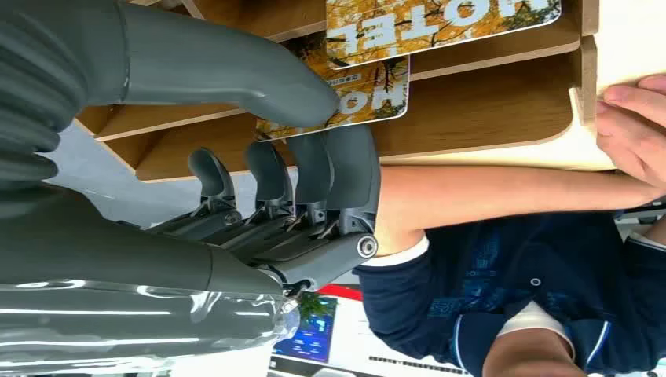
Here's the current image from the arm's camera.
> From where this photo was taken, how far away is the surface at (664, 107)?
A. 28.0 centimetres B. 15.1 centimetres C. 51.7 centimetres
A
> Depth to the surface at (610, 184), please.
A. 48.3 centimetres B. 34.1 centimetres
A
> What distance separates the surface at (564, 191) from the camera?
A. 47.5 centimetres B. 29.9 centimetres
A
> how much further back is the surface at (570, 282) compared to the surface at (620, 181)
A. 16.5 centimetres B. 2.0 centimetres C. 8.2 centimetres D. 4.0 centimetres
C
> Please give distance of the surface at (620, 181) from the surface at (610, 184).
1.6 centimetres
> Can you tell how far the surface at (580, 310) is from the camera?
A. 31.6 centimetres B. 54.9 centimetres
B
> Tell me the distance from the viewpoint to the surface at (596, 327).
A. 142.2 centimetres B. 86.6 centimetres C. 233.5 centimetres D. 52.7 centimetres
D
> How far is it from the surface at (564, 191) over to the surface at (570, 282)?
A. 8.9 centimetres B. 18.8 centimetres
B
